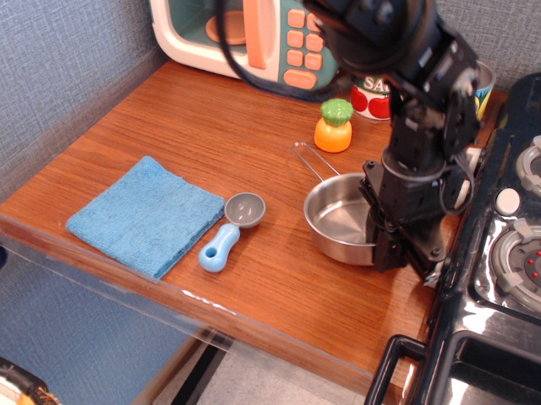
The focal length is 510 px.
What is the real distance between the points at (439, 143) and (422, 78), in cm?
6.5
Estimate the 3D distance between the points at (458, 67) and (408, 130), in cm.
5.6
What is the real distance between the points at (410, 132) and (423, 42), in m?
0.101
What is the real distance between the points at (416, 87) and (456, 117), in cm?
3.9
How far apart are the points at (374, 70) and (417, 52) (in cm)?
1.9
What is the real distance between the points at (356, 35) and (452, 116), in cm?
10.6
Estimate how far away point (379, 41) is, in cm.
20.9
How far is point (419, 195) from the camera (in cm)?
33.8
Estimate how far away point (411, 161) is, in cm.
32.0
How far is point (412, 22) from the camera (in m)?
0.207
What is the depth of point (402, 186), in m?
0.333
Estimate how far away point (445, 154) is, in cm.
30.5
